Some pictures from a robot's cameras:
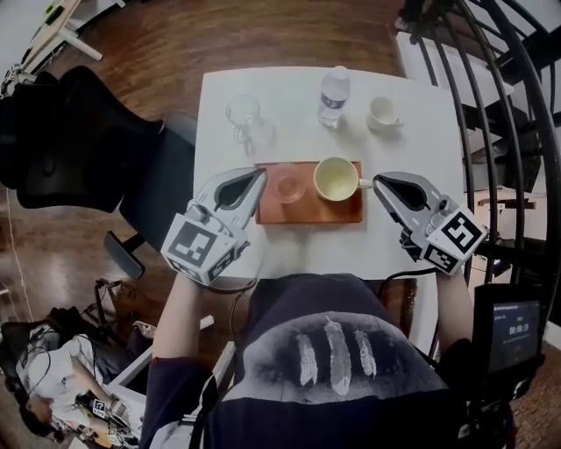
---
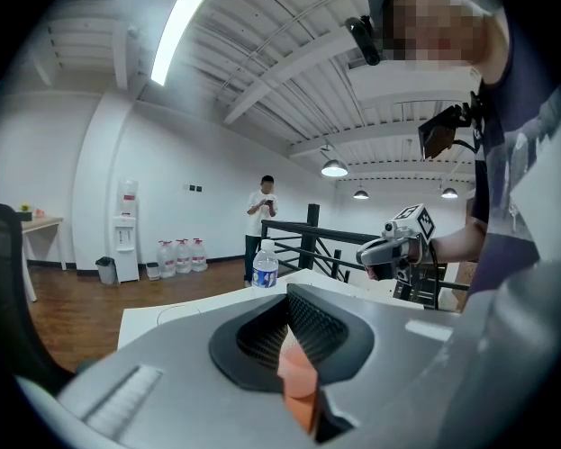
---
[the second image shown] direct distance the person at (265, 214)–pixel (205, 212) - 1.18 meters
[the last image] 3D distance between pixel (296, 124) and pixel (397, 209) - 3.97 meters
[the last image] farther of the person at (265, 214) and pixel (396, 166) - pixel (396, 166)
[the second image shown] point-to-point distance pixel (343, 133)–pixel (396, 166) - 2.02 meters
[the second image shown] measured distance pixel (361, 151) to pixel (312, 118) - 1.65 meters
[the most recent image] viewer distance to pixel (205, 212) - 2.23 meters
